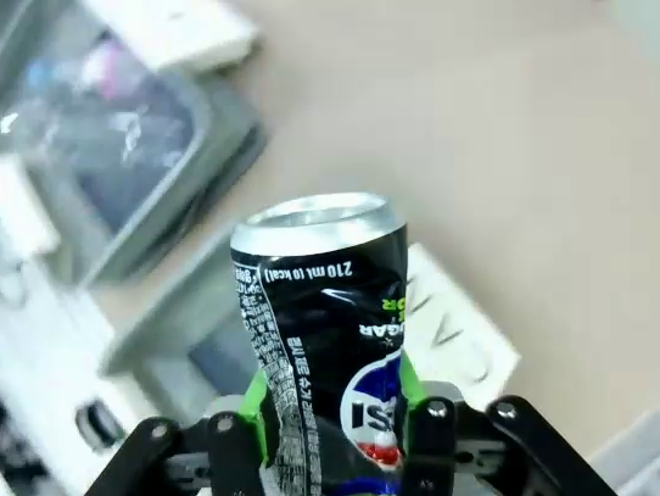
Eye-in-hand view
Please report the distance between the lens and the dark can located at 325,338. ~4.5 inches.
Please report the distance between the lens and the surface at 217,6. ~13.9 inches.
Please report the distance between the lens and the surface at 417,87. ~14.2 inches.
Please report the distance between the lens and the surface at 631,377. ~13.4 inches.
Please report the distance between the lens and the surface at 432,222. ~14.5 inches.
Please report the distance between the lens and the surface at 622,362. ~13.4 inches.
